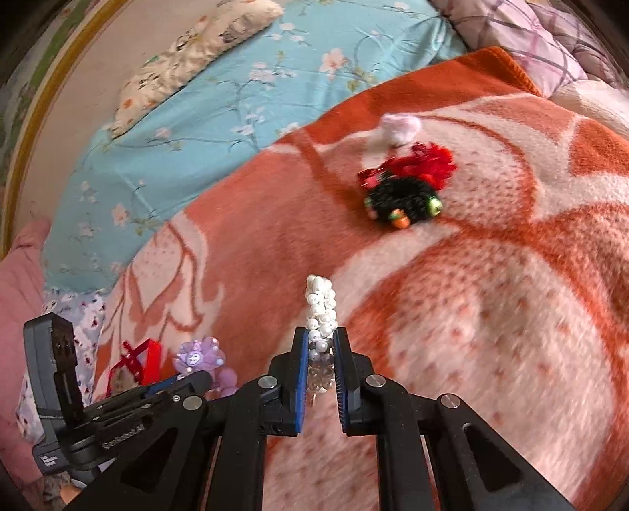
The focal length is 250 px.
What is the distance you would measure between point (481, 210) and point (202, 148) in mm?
480

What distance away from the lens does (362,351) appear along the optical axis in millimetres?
157

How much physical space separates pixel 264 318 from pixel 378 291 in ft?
0.404

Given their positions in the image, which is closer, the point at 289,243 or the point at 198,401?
the point at 198,401

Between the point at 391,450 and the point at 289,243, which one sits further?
the point at 289,243

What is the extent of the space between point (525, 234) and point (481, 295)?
58 mm

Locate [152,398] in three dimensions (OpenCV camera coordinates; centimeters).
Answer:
(-11.4, 9.7, 12.3)

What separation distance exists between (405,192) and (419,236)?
4.2cm

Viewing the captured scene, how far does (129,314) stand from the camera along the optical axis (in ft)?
1.507

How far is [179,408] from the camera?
5.9 cm

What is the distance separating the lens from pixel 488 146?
0.196m

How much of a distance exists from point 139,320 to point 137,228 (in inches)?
8.66

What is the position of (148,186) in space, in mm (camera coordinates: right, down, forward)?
(-360, -157, 436)

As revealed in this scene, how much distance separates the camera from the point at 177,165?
17.03 inches

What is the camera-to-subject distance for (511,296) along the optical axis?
11.5cm

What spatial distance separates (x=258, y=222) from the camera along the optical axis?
35.3cm

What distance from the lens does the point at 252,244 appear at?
334mm

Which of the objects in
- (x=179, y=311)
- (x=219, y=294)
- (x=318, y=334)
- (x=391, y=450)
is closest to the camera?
(x=391, y=450)

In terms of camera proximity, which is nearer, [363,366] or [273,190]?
[363,366]

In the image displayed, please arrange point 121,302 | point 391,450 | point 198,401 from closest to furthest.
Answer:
point 391,450 < point 198,401 < point 121,302

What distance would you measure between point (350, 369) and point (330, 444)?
84 mm

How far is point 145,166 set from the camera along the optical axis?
1.350ft

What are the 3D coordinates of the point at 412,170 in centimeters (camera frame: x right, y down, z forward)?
(9.0, -7.9, 20.6)
